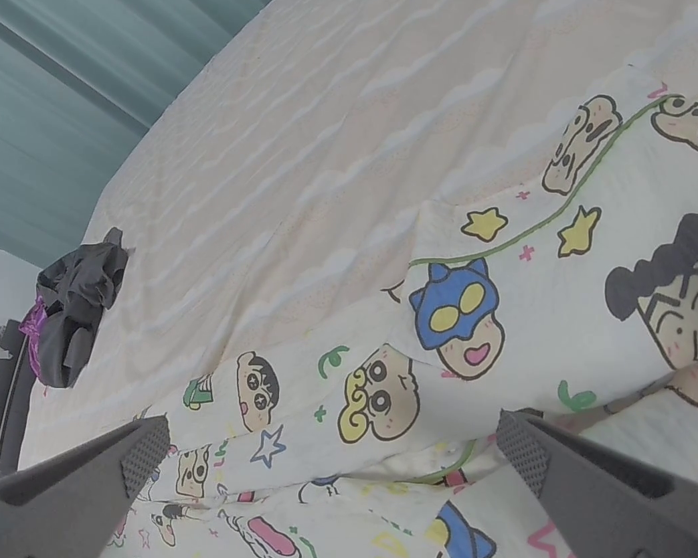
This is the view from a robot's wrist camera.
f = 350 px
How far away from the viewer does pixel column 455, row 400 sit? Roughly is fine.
13 cm
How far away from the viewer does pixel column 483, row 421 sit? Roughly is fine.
12 cm
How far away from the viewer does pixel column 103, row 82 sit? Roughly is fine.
120 cm
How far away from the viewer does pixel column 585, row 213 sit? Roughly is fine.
12 cm
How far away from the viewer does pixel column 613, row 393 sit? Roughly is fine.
10 cm
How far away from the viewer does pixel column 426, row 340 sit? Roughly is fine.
15 cm
